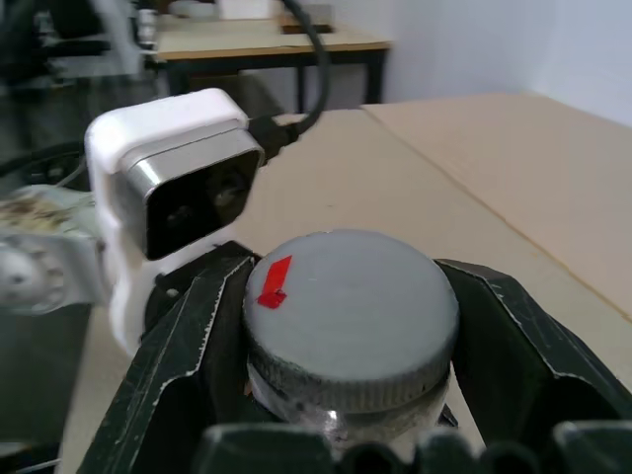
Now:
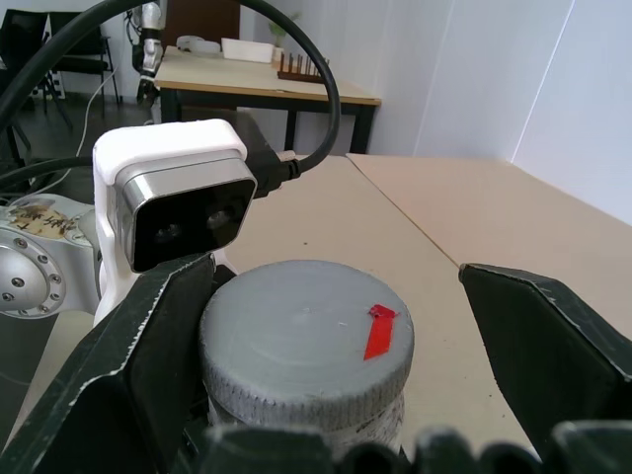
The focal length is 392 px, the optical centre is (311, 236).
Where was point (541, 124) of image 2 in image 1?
[573, 45]
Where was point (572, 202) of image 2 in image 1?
[612, 128]
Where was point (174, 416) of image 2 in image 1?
on the gripper
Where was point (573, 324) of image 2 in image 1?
on the gripper
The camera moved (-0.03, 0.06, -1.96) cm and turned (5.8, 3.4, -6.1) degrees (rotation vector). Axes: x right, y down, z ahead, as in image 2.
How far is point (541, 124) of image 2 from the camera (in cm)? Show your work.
In image 1: (573, 45)
Lens distortion: small
With the camera's turn undone = (573, 45) rotated by (-5.8, -3.4, 6.1) degrees = (547, 123)
Shift in x = 547 − 541 = 6 px, too small to triangulate
Estimated depth ≈ 78.0 cm
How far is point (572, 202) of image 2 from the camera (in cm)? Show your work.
In image 1: (612, 128)
Lens distortion: small
With the camera's turn undone = (612, 128) rotated by (-5.8, -3.4, 6.1) degrees = (579, 202)
Shift in x = 579 − 572 = 7 px, too small to triangulate
Estimated depth ≈ 71.2 cm
